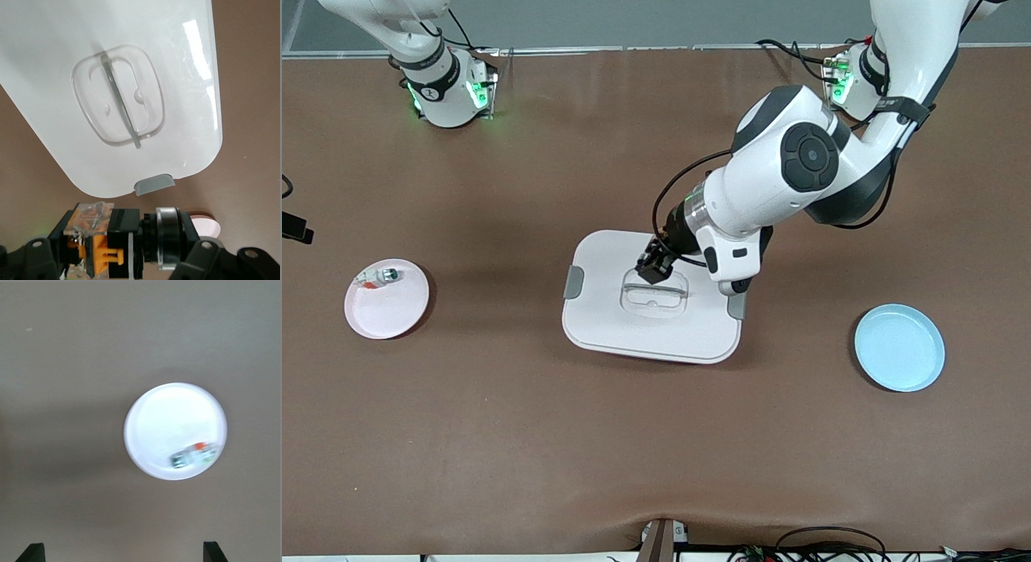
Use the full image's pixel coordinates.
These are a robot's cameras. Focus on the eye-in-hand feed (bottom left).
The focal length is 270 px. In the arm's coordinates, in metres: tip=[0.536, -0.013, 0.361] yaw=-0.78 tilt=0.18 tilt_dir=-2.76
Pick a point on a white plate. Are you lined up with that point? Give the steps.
White plate: pixel (158, 420)
Going straight down, the gripper lands at: (148, 428)
Error right in the picture ≈ 0.018 m
Error up in the picture ≈ 0.014 m
Picture right, in the arm's axes = (cos(yaw), sin(yaw)) = (cos(-0.78), sin(-0.78)) = (0.711, -0.703)
Picture up, in the arm's axes = (-sin(yaw), cos(yaw)) = (0.703, 0.711)
Move = error right × picture right + error up × picture up = 0.018 × (0.711, -0.703) + 0.014 × (0.703, 0.711) = (0.023, -0.003) m
Goal = tip + move = (0.536, -0.013) + (0.023, -0.003) = (0.559, -0.016) m
Distance to move = √(0.023² + (-0.003)²) = 0.023 m
Lined up (within 0.02 m)? 0.023 ≥ 0.02, so no
